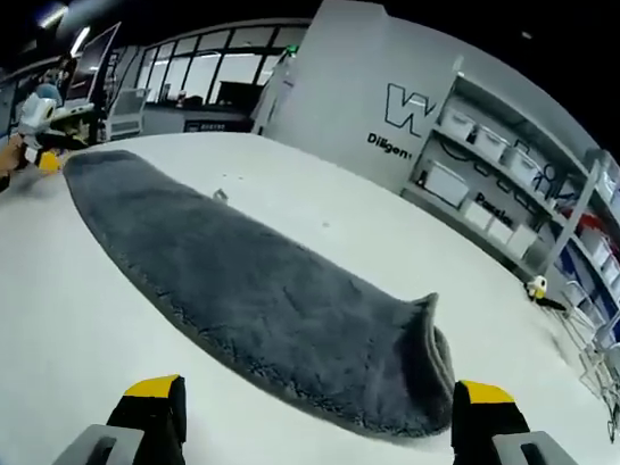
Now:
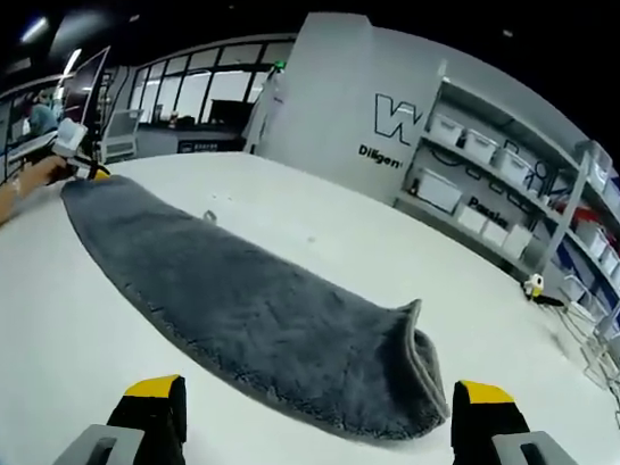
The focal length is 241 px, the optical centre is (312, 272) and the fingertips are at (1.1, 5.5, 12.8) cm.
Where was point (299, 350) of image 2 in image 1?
[318, 342]
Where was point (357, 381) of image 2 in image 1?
[378, 376]
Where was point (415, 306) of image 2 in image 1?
[432, 299]
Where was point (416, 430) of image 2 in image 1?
[434, 428]
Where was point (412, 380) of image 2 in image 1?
[431, 376]
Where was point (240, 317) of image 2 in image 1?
[255, 304]
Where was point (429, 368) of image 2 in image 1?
[445, 365]
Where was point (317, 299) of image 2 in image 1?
[335, 288]
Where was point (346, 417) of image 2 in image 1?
[366, 414]
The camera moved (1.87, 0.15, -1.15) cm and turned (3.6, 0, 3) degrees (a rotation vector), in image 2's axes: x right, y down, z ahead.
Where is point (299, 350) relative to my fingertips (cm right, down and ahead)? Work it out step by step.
Match in image 1: (318, 342)
Lens distortion: small
Without the rotation = (318, 342) rotated by (-3.6, 0, -3) degrees = (322, 358)
Parallax in x = 322 - 299 = 23 px
Pixels from centre = 322 - 312 = 10 px
Depth = (focal length * move right - pixels from centre * move ahead) / parallax = (241 * 1.87 - 10 * (-1.15)) / 23 = (450.67 - (-11.5)) / 23 = 462.17 / 23 = 20.1 cm
Right of the camera ~ -1.1 cm
Down from the camera ~ 6.8 cm
Offset = (right, down, depth) - fingertips = (-1.1, 6.8, 20.1) - (1.1, 5.5, 12.8) = (-2.2, 1.3, 7.3) cm
Between the fingers? no
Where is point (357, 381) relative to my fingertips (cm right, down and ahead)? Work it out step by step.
Match in image 1: (378, 376)
Lens distortion: too large to triangulate
Depth by eye ~ 18.1 cm
Right of the camera ~ 3.7 cm
Down from the camera ~ 8.9 cm
Offset = (right, down, depth) - fingertips = (3.7, 8.9, 18.1) - (1.1, 5.5, 12.8) = (2.6, 3.4, 5.3) cm
Between the fingers? no
